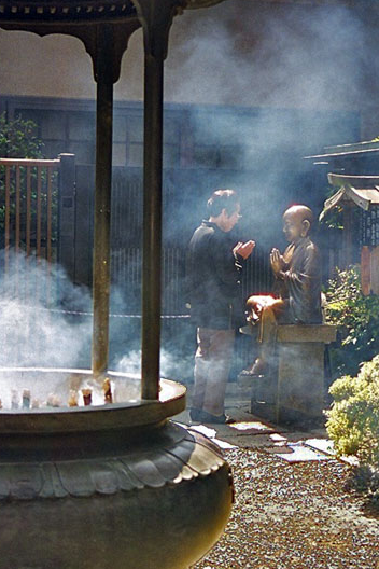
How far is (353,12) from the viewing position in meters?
13.4

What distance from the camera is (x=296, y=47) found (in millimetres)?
13211

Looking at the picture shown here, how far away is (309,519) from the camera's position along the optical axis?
249 inches

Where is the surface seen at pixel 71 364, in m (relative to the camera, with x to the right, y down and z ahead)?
(-1.17, 0.80, 10.05)

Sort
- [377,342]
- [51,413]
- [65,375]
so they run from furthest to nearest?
1. [377,342]
2. [65,375]
3. [51,413]

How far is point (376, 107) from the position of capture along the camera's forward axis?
540 inches

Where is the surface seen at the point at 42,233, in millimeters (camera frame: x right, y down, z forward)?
(-1629, -567, 11190)

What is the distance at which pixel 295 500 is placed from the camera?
22.2ft

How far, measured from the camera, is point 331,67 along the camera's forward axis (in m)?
13.4

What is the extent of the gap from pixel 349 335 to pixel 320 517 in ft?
13.2

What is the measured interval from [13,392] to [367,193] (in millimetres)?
5314

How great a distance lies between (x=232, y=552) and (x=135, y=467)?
261cm

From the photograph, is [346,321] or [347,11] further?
[347,11]

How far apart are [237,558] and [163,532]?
97.2 inches

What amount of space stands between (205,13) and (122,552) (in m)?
10.7

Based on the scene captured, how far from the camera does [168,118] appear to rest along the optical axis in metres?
13.0

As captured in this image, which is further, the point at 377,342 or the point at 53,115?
the point at 53,115

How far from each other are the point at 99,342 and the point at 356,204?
4.99 metres

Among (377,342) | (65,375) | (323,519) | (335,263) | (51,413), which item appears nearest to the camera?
(51,413)

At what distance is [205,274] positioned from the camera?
360 inches

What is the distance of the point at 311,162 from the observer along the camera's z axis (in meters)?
12.4

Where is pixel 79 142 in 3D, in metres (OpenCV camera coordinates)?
(-1.39, -1.79, 12.73)

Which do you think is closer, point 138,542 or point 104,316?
point 138,542
